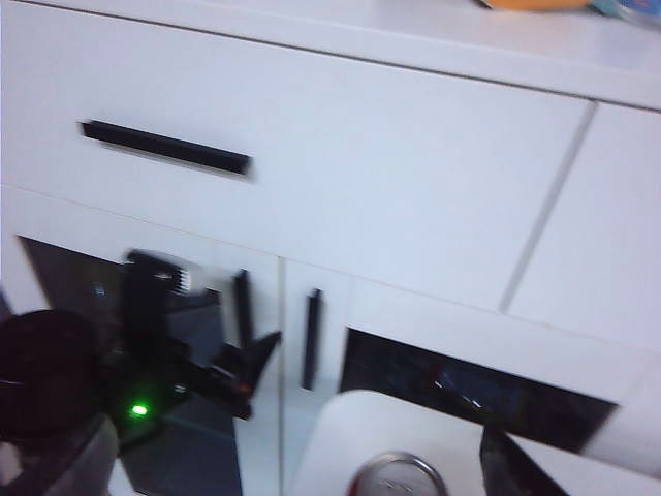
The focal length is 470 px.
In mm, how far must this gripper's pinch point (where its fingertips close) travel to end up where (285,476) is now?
682

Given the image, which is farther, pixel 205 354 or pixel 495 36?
pixel 205 354

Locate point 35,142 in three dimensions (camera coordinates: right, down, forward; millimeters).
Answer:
(-279, -97, 437)

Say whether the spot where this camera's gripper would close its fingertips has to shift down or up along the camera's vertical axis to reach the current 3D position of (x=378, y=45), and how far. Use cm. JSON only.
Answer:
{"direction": "up", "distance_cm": 16.3}

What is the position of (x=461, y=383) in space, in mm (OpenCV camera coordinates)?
(122, 135, 461)

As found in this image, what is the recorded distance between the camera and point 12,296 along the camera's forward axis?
24.23 inches

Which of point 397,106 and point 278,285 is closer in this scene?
point 397,106

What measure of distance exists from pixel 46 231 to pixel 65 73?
0.673 feet

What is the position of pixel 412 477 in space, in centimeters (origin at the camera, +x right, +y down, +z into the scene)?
(4.6, 14.0, 28.5)

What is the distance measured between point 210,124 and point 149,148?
5.9 cm

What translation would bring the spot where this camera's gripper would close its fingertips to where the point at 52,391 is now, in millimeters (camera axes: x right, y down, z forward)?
(-156, 47, 178)

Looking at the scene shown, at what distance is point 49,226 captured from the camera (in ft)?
1.663

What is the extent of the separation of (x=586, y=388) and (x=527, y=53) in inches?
11.46

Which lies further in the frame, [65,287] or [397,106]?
[65,287]

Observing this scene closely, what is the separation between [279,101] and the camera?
1.107ft

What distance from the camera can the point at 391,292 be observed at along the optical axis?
1.357 ft

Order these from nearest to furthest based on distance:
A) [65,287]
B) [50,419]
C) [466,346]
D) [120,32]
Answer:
1. [50,419]
2. [120,32]
3. [466,346]
4. [65,287]

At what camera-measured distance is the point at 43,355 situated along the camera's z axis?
0.922 ft

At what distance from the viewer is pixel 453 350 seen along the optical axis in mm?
434

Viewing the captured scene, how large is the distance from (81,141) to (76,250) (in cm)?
15.0

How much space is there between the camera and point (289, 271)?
43.7 cm

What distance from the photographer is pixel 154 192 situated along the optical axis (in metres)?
0.430

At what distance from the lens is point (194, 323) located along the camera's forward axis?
0.402 metres

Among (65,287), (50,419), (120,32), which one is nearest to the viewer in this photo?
(50,419)

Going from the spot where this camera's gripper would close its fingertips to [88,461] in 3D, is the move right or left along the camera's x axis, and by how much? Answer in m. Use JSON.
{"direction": "left", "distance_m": 0.033}

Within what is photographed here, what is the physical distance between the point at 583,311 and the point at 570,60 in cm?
19.1

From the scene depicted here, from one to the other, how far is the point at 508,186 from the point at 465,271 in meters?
0.082
